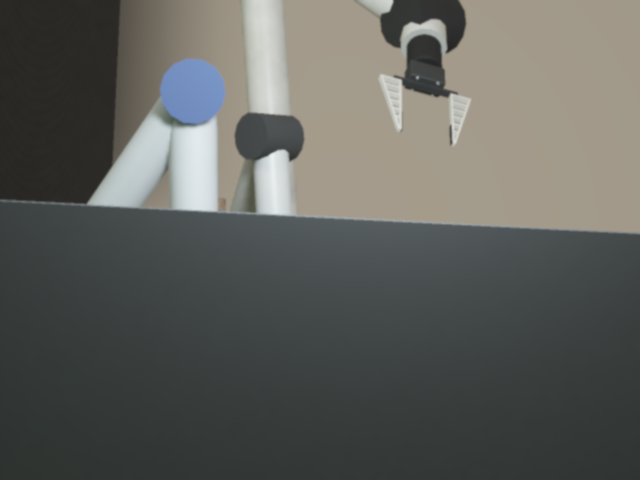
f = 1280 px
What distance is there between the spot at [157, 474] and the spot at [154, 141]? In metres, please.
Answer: Around 0.68 meters, point to point.
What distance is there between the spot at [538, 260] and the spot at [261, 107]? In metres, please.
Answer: Around 1.08 meters, point to point.
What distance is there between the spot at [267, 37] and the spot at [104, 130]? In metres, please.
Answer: Around 4.89 meters, point to point.
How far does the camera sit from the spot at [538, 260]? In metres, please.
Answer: It's about 1.16 meters away.
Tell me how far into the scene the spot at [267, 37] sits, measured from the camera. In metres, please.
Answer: Roughly 2.18 meters from the viewpoint.
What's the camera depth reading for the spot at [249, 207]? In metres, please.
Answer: Its depth is about 1.96 meters.
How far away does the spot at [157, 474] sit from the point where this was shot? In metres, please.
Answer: About 1.12 meters from the camera.
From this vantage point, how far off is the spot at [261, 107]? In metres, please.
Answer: That's 2.17 meters.
